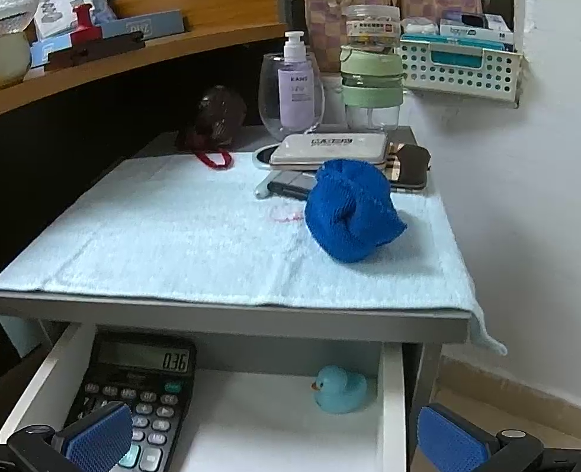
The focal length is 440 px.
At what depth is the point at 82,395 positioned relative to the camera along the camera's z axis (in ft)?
1.254

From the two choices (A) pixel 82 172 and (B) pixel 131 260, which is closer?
(B) pixel 131 260

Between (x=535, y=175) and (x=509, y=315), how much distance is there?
0.960ft

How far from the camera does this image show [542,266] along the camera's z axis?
0.706 metres

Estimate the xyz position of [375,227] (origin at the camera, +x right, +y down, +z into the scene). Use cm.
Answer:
(5.8, -0.7, 29.9)

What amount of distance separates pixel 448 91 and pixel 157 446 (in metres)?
0.643

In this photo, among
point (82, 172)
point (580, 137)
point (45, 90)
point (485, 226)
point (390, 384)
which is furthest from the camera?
point (82, 172)

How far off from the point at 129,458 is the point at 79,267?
0.173 m

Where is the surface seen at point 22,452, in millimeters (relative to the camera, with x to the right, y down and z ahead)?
(-54, 41, 68)

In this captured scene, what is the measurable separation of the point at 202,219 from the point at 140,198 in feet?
0.349

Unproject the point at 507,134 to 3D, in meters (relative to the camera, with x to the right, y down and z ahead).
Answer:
(0.357, -0.178, 0.659)

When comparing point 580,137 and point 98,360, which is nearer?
point 98,360

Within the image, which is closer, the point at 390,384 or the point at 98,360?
the point at 390,384

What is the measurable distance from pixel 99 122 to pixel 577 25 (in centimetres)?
113.4

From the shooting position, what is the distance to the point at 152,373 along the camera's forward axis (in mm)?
401

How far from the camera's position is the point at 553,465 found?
0.231ft

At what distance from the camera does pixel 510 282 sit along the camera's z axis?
29.93 inches

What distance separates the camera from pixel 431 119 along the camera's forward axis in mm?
733

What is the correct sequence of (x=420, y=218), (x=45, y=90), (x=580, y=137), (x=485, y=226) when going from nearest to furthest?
(x=420, y=218) < (x=45, y=90) < (x=580, y=137) < (x=485, y=226)

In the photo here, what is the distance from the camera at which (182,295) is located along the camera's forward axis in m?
0.305

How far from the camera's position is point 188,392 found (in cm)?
38.6

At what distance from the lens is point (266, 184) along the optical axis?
1.493 ft

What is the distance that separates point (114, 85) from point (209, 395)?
0.975 meters
